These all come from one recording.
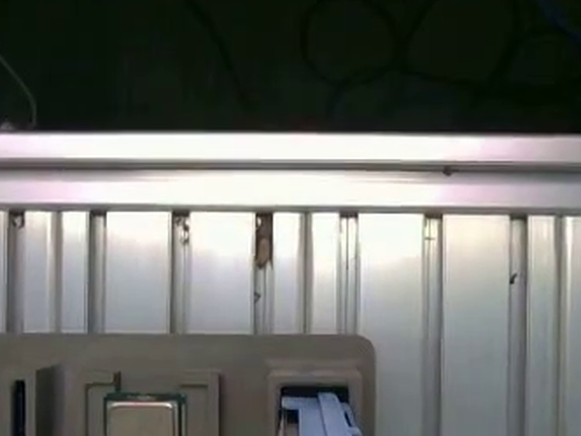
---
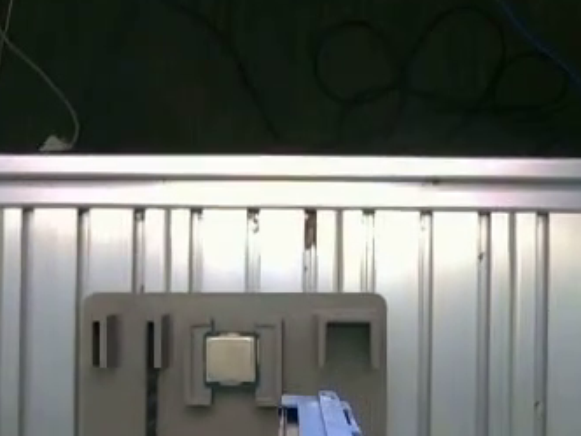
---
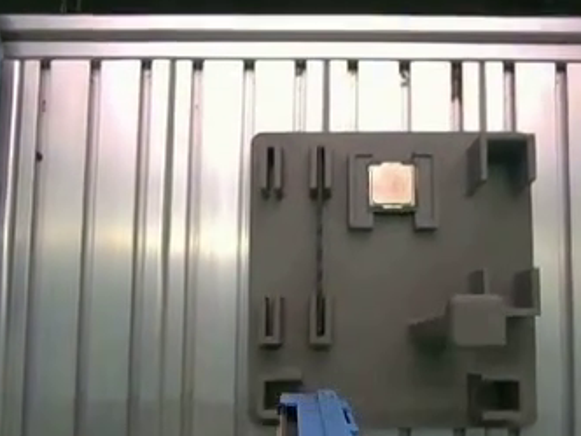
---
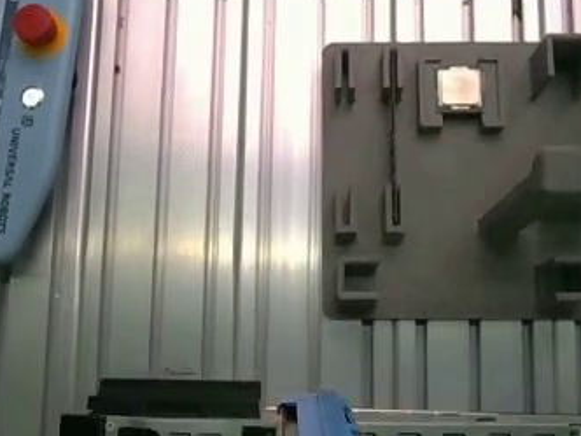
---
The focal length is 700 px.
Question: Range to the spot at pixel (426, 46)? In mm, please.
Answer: 561 millimeters

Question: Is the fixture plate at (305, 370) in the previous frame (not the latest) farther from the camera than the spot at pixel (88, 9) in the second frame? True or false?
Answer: False

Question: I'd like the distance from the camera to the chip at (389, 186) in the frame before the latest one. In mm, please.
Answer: 509 millimeters

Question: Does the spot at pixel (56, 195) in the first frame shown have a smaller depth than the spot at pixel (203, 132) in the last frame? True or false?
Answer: True

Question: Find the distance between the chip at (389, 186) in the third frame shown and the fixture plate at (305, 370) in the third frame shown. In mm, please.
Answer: 146 millimeters

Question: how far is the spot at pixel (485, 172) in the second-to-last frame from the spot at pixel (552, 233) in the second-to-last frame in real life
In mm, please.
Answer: 83 millimeters

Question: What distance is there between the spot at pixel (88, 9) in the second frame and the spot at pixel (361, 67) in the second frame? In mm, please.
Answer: 545 millimeters

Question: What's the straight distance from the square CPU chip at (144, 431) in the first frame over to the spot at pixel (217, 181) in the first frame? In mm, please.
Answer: 121 millimeters

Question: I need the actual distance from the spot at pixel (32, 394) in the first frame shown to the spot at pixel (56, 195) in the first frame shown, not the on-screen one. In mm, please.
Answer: 97 millimeters

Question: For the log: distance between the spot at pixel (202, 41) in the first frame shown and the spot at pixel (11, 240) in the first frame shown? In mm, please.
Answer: 934 millimeters

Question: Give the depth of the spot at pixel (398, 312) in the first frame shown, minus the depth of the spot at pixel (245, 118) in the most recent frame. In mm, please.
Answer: -234 millimeters

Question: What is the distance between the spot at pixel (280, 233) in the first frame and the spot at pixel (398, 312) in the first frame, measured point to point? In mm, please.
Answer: 67 millimeters

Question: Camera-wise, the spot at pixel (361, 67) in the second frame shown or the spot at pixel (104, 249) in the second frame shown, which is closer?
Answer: The spot at pixel (104, 249) in the second frame shown

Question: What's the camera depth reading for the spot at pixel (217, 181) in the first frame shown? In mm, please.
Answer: 335 millimeters

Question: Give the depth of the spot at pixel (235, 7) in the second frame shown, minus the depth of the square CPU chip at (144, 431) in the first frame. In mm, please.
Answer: 1085 millimeters

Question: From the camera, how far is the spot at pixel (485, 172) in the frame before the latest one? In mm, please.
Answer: 483 millimeters

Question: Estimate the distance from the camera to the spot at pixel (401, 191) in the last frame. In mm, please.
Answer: 534 millimeters

